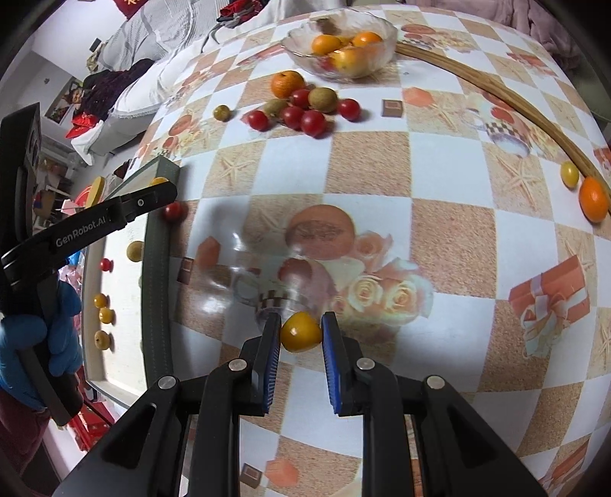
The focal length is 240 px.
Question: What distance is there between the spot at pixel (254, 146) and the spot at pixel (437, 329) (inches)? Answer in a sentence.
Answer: In the real scene, the spot at pixel (254, 146) and the spot at pixel (437, 329) are separated by 8.7 inches, point to point.

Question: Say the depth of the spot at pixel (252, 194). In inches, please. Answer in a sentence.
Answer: The camera is separated from the spot at pixel (252, 194) by 7.8 inches.

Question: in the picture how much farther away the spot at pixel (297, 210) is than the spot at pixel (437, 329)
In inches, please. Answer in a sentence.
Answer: How much farther the spot at pixel (297, 210) is than the spot at pixel (437, 329) from the camera: 2.1 inches.

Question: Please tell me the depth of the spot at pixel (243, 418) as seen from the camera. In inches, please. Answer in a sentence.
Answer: In this image, the depth of the spot at pixel (243, 418) is roughly 6.2 inches.

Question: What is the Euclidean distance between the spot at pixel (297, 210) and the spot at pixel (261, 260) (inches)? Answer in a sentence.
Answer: The 3D distance between the spot at pixel (297, 210) and the spot at pixel (261, 260) comes to 1.9 inches.

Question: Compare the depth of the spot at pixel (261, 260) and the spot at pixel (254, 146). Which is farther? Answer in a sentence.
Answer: Looking at the spot at pixel (261, 260) and the spot at pixel (254, 146), the one further back is the spot at pixel (254, 146).

